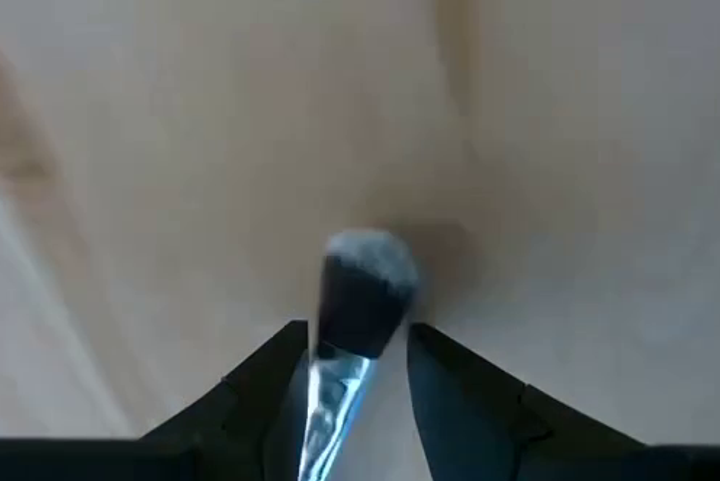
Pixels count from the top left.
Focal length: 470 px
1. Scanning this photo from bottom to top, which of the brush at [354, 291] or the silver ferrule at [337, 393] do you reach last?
the brush
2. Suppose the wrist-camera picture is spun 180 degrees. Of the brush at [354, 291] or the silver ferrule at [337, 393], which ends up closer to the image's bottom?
the brush
